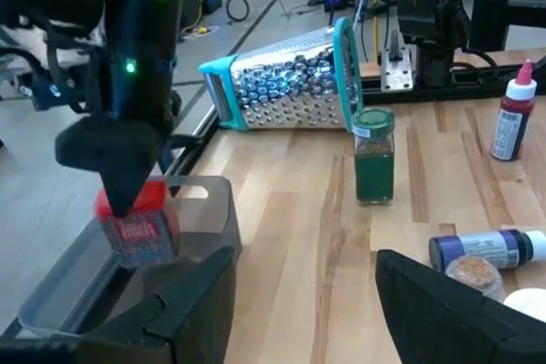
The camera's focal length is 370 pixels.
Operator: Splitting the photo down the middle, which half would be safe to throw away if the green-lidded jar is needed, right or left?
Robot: left
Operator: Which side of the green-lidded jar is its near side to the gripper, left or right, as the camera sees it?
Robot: left
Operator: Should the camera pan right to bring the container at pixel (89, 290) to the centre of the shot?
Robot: no
